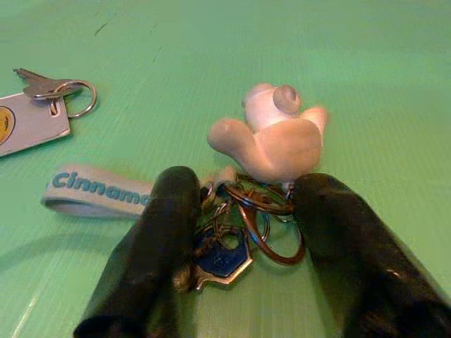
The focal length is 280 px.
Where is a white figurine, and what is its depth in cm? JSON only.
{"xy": [275, 137], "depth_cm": 9.2}
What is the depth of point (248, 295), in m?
0.083
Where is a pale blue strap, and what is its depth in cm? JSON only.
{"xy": [92, 191], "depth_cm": 9.7}
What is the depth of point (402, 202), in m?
0.100
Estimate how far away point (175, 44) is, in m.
0.183
